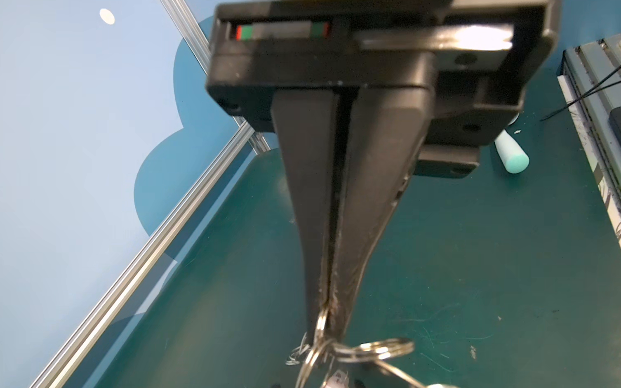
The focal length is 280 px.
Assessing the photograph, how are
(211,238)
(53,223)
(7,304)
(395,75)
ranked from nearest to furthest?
(395,75), (7,304), (53,223), (211,238)

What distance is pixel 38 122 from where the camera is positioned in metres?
0.467

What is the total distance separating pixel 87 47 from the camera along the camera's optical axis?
0.540 meters

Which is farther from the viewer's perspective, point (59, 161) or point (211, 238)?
point (211, 238)

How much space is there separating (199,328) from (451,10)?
1.609 ft

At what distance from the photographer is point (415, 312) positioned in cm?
29.9

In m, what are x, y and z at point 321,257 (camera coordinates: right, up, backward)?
(0.003, -0.020, -0.086)

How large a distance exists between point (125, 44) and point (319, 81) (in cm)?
67.3

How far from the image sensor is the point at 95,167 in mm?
520

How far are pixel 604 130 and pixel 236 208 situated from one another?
644 mm

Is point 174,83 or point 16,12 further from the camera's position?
point 174,83

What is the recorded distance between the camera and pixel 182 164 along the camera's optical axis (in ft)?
2.166

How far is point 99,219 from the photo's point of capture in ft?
1.673

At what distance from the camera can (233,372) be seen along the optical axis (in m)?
0.347

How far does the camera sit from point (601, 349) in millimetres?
211

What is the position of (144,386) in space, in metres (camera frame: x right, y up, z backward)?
(-0.258, -0.279, -0.397)

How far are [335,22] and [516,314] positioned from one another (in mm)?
301
